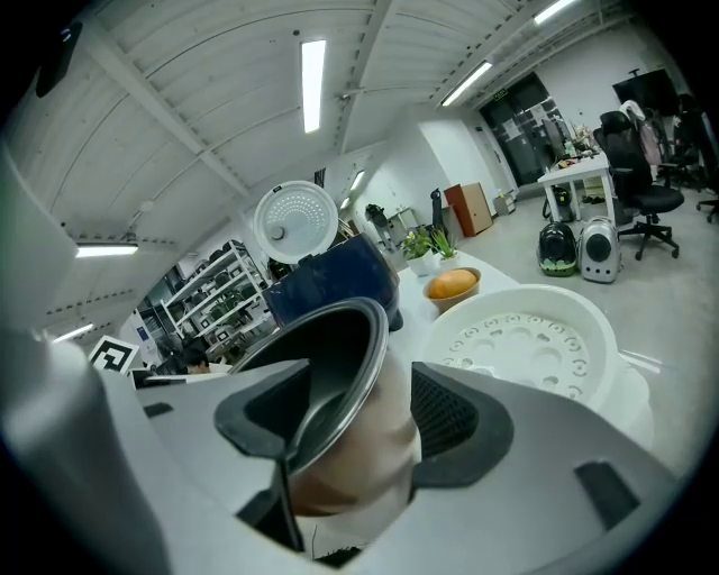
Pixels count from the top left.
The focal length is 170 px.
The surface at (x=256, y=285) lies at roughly 2.542 meters from the camera.
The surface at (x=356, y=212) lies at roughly 5.417 meters from the camera.
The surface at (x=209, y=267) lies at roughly 2.301 meters from the camera.
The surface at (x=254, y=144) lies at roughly 1.788 meters from the camera.
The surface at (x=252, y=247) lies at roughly 2.927 meters from the camera.
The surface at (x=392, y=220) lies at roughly 4.528 meters from the camera.
